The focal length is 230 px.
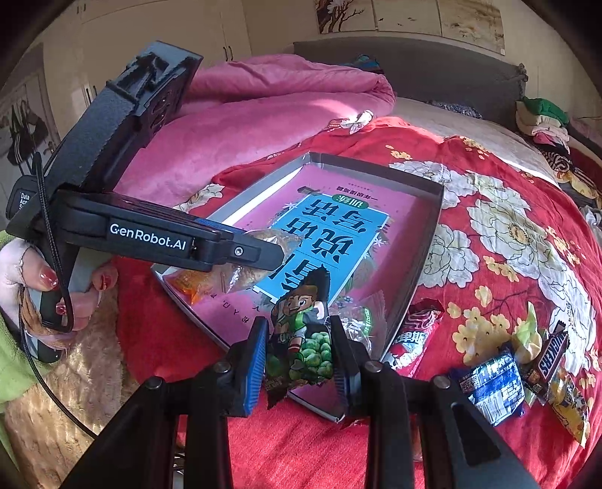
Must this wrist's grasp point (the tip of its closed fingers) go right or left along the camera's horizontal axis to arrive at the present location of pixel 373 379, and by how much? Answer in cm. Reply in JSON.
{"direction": "right", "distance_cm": 2.5}

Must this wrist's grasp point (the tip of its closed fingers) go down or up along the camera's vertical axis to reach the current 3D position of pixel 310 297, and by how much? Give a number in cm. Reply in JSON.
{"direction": "up", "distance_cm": 1.9}

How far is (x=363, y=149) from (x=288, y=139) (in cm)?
16.2

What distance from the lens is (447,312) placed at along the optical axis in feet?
0.553

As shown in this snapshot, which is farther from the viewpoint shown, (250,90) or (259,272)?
(250,90)

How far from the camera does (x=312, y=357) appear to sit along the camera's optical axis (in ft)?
0.301

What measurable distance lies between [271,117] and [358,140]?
0.204 meters

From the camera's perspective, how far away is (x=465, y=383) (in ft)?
0.374

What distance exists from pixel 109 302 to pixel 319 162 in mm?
374

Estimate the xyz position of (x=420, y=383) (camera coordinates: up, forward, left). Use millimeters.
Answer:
(-45, 68, -45)

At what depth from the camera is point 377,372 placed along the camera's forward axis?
0.240 feet

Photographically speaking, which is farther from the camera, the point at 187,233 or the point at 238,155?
the point at 238,155

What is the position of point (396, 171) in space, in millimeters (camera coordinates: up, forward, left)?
(131, 291, -139)

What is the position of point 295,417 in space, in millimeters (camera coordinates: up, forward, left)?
(-106, 134, 2)

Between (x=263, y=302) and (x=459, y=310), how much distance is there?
0.177m

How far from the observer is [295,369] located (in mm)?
94

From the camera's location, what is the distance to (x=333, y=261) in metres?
0.225

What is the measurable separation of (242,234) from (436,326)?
15.4 centimetres

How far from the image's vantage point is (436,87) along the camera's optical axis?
46.19 inches

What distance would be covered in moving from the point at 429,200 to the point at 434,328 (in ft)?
0.646

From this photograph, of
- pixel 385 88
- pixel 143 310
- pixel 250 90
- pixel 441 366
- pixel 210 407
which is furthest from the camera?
pixel 385 88

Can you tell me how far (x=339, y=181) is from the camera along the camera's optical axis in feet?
1.070

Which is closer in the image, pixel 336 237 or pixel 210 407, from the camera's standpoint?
pixel 210 407

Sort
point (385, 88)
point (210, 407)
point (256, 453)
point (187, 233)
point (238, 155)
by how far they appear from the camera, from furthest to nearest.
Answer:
point (385, 88) → point (238, 155) → point (256, 453) → point (187, 233) → point (210, 407)

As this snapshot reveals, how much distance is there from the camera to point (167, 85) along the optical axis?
0.240ft

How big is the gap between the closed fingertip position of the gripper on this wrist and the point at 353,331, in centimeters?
3.6

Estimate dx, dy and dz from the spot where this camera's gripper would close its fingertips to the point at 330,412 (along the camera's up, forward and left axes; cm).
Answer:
(-6.4, 0.3, -2.1)
